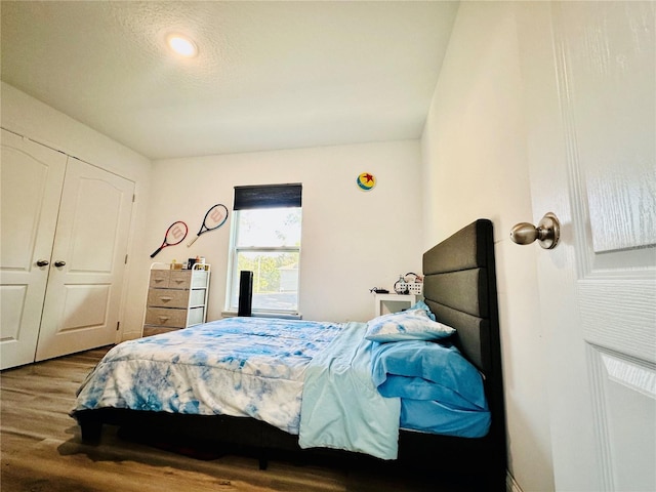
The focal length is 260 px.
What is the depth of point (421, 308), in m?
2.016
